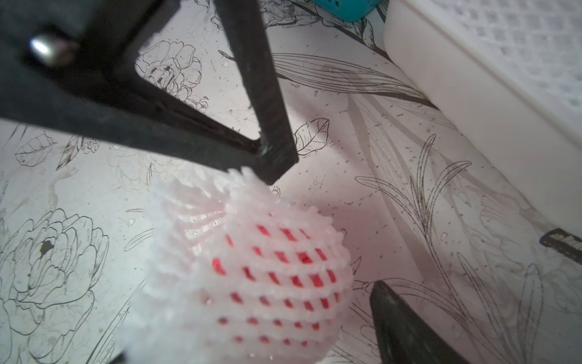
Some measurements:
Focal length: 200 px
Give me the difference in range between the point at [190, 31] and the point at [495, 341], the first being farther. Measure in meters. A rough figure will do.
0.13 m
Can you tell how far the point at [51, 181] is from the camera (meters)? A rough figure will do.
0.23 m
Give me the depth of the point at [376, 176]. Measure in meters. A rough figure will do.
0.17 m
Compute the depth of the point at [458, 265] in camera coordinates. Measure in meters. A rough figure will do.
0.14 m
